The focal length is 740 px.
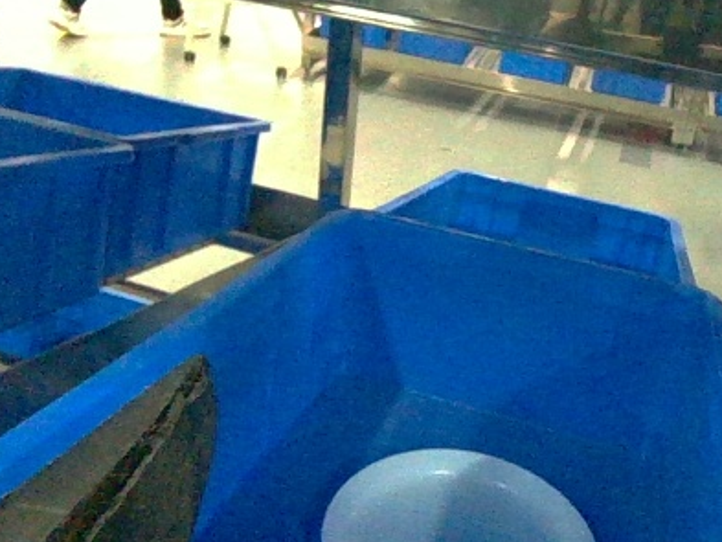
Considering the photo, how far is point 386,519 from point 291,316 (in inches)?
6.40

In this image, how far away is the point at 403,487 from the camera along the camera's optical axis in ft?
1.852

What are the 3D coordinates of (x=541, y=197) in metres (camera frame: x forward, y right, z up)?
(1.058, 0.265, 0.108)

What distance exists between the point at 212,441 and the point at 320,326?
1.746ft

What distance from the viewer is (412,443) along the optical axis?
63.2cm

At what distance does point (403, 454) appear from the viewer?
58.0 centimetres

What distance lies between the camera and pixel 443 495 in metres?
0.563

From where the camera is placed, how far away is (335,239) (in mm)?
629

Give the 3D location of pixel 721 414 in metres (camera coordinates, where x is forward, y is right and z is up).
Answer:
(0.432, 0.220, -0.089)

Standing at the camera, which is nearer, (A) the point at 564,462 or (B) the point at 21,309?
(A) the point at 564,462

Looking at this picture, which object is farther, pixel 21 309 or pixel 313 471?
pixel 21 309

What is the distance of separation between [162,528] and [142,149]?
85.0cm

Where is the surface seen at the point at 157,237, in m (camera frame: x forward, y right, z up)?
(1.011, -0.265, 0.045)

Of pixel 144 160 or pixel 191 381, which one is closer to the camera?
pixel 191 381

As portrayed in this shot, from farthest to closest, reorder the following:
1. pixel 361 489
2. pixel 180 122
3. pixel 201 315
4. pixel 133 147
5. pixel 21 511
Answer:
pixel 180 122
pixel 133 147
pixel 361 489
pixel 201 315
pixel 21 511

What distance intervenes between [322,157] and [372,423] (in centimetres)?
54.9

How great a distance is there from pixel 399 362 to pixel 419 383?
0.027 m

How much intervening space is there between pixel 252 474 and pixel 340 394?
0.134m

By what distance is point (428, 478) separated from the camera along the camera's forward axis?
57.4 cm

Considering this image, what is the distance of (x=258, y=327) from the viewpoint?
524 millimetres

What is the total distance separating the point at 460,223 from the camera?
1071 millimetres

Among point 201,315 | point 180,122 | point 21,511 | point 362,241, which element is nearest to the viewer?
point 21,511

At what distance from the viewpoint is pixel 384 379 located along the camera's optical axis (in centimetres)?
70.1
